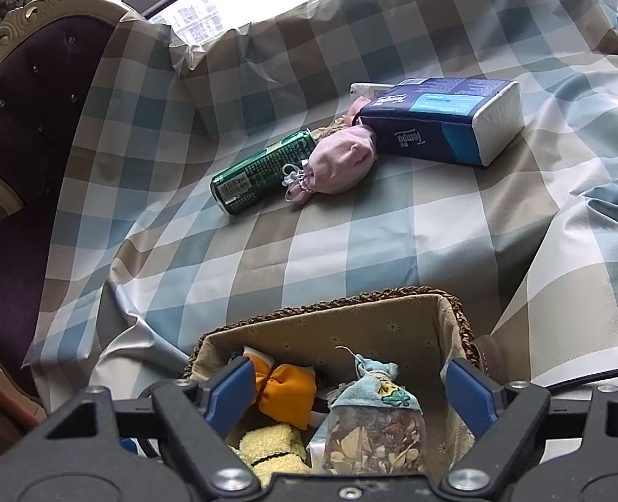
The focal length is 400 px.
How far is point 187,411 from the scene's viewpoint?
0.080 m

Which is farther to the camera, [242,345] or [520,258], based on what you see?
[242,345]

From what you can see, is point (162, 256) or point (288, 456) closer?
point (288, 456)

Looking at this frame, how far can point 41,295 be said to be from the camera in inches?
24.73

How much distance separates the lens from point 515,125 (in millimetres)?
377

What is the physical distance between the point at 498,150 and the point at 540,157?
0.159ft

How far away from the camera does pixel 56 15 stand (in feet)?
2.179

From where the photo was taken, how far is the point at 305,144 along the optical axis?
48.7cm

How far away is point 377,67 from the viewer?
0.661 meters

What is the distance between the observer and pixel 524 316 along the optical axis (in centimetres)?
24.3

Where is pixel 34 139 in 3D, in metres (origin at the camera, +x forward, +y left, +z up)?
(0.712, 0.605, 0.243)

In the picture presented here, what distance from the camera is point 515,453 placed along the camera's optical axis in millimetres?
58

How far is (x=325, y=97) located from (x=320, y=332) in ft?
1.702

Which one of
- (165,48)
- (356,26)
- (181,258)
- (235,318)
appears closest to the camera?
(235,318)

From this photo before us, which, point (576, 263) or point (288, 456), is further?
point (288, 456)

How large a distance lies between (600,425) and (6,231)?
90.1 cm

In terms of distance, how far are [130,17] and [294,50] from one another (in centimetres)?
36.6

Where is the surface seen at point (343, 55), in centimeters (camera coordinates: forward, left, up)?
(66.6, -5.4, 35.1)

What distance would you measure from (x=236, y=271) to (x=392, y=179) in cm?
19.3

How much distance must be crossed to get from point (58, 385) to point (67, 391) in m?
0.026

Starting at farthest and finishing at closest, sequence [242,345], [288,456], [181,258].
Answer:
[181,258], [242,345], [288,456]

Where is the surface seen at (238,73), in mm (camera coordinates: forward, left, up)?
(726, 142, 342)

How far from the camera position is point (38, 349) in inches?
21.53
